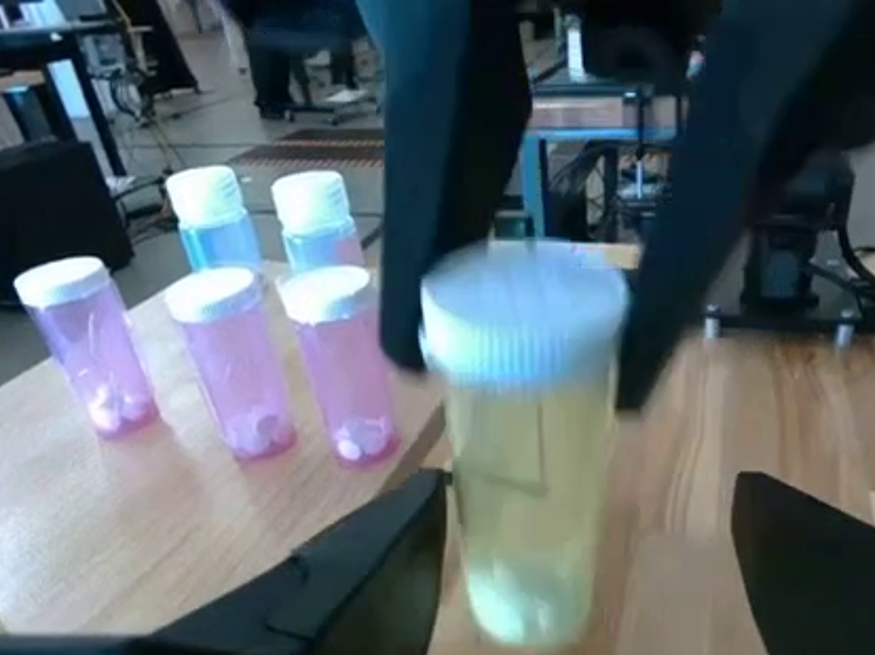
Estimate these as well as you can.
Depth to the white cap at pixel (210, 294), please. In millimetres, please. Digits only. 207
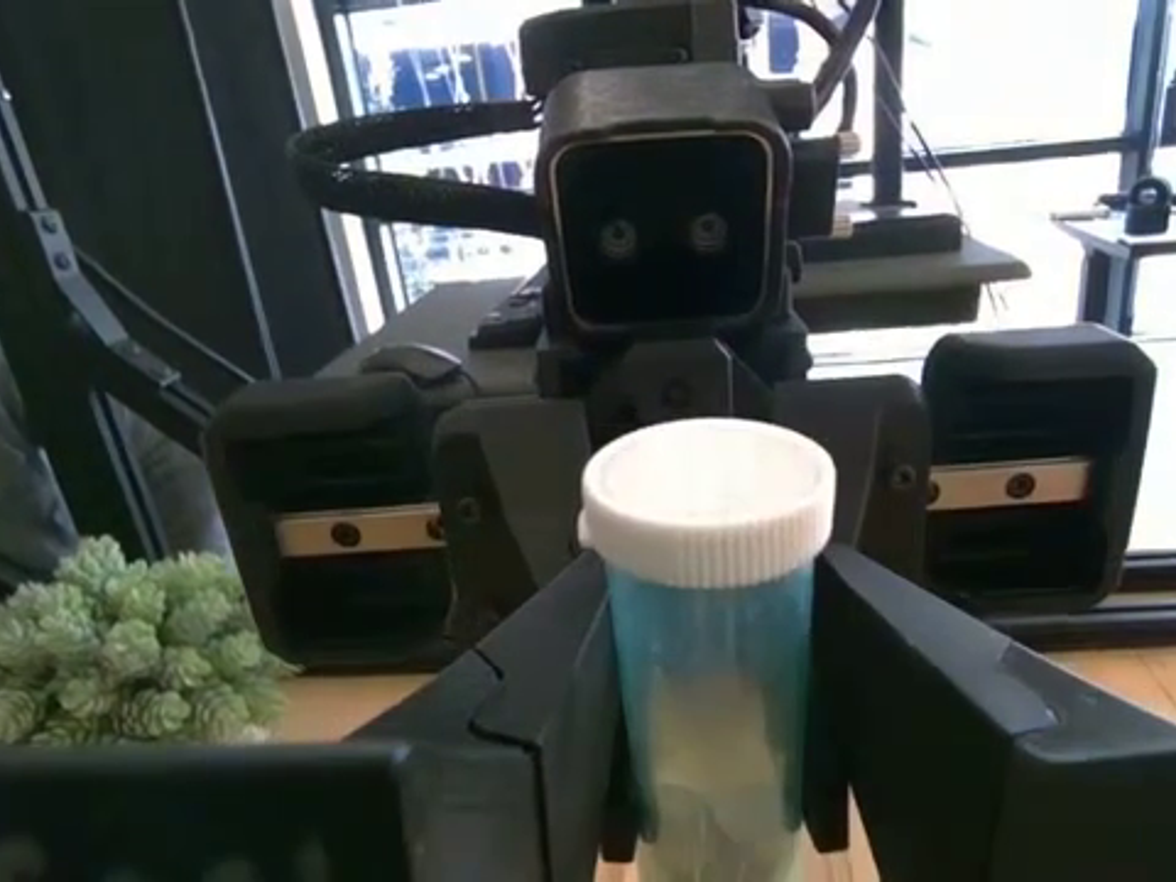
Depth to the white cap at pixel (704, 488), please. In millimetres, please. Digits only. 86
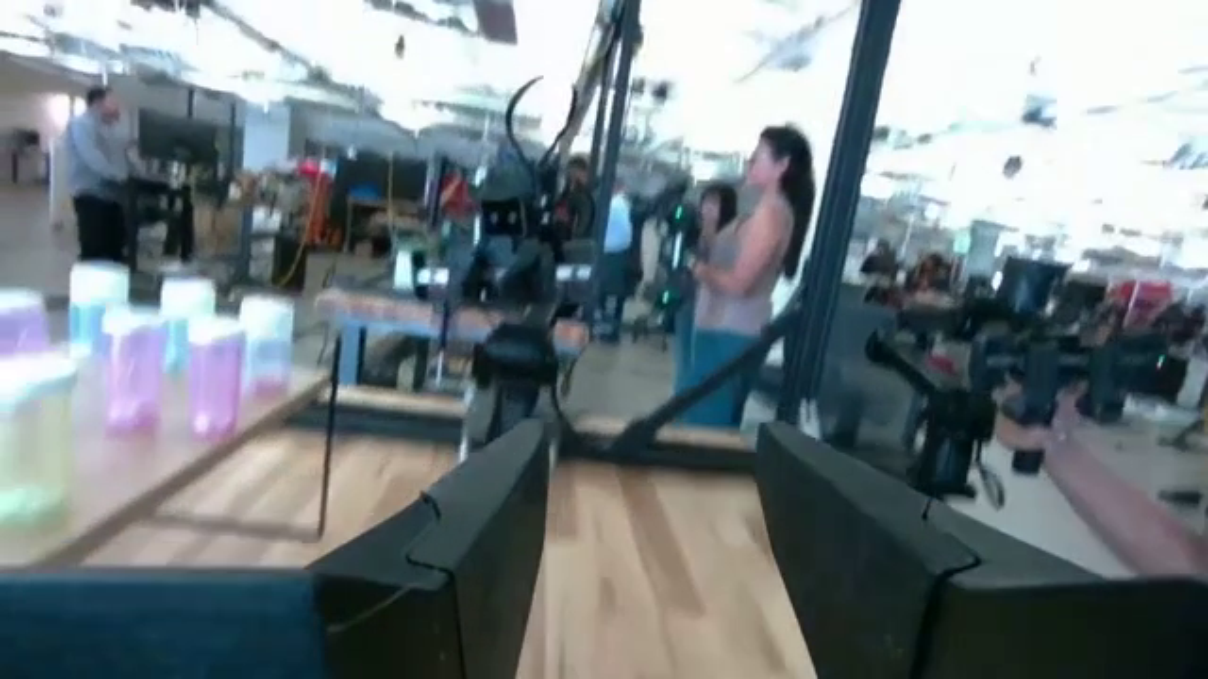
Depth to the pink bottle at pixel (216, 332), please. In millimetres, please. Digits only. 322
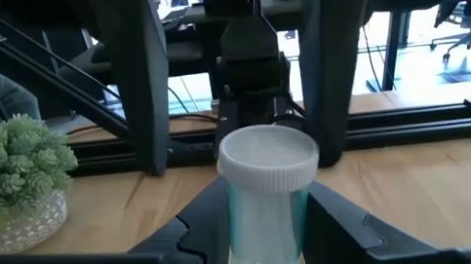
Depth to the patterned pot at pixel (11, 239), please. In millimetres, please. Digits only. 313
